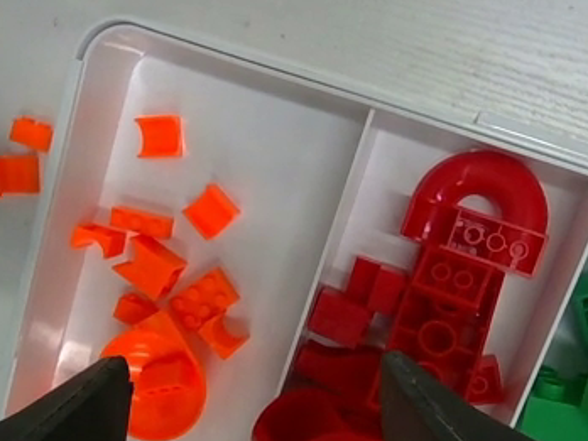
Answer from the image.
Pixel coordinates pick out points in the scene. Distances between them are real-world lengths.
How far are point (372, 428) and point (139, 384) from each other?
approximately 97 mm
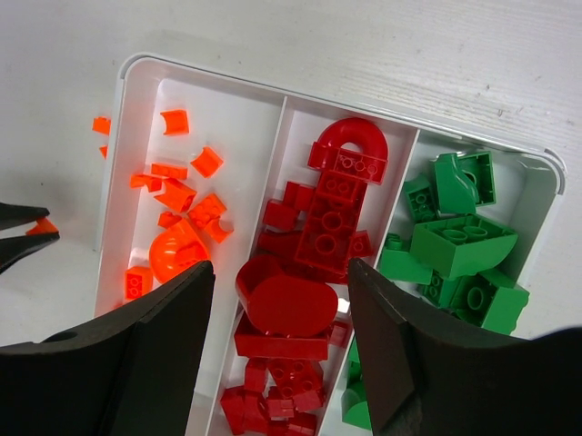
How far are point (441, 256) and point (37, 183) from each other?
approximately 308 mm
